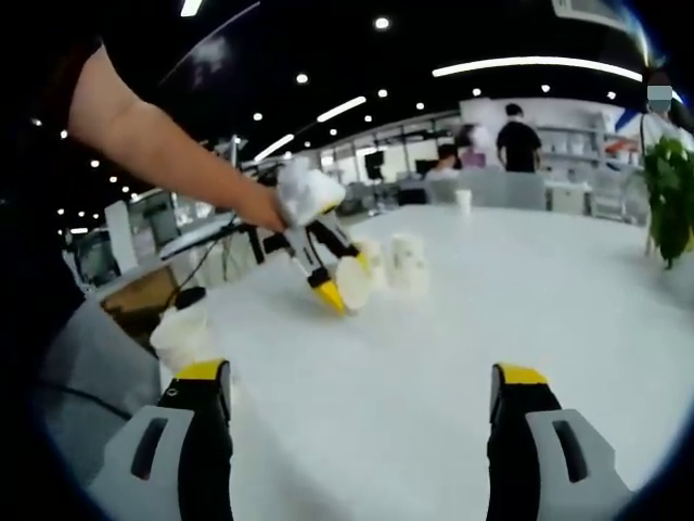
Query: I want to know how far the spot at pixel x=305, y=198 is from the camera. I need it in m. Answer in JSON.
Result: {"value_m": 0.255}
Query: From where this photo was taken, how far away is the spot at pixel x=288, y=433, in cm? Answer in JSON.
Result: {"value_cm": 15.8}
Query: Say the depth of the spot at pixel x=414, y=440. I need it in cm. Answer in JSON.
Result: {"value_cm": 13.9}
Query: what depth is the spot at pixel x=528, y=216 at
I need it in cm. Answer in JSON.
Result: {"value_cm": 67.0}
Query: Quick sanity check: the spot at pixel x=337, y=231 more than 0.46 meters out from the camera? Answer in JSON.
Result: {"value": false}
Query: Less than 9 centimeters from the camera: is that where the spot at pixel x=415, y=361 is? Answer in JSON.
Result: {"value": false}
